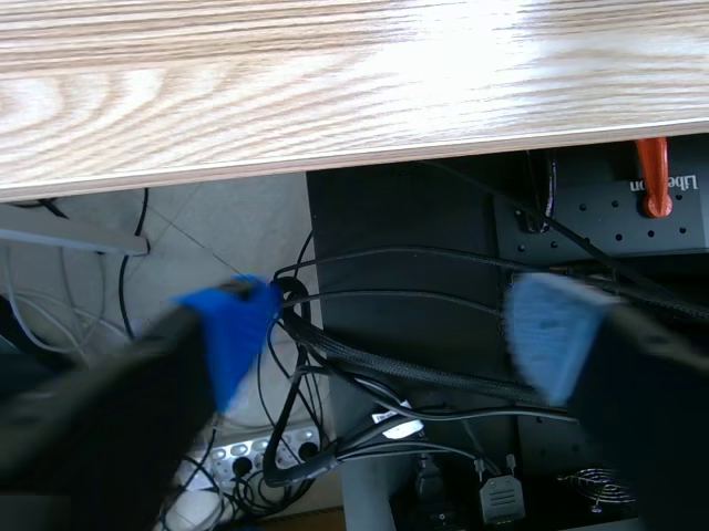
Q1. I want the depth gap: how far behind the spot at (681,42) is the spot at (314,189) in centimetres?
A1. 21.1 cm.

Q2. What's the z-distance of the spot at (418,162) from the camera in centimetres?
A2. 37.0 cm.

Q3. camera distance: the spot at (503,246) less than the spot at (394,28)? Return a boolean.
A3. False

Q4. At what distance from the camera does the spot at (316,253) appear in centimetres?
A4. 36.7 cm.

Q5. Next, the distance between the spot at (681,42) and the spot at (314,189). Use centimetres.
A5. 26.1 cm.

